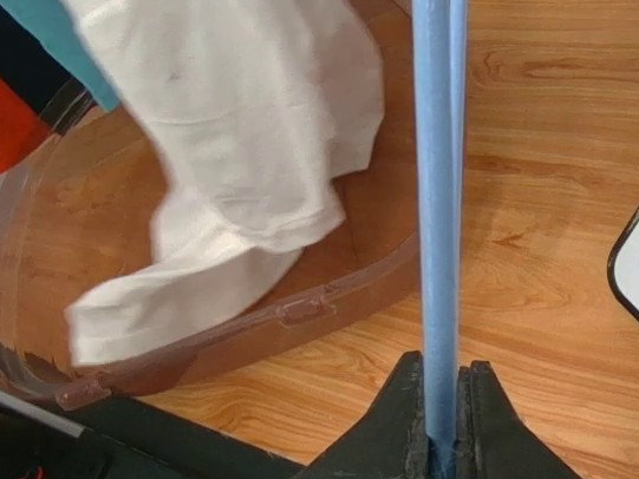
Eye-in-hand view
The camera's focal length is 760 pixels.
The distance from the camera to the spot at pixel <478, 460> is 8.7 cm.
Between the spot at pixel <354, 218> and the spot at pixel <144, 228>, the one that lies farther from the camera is the spot at pixel <144, 228>.
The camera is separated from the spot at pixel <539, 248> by 54.0 cm.
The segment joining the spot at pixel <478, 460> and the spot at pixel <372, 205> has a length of 53.8 cm.
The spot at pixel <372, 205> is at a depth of 62.2 cm.
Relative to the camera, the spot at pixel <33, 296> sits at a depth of 82.1 cm.
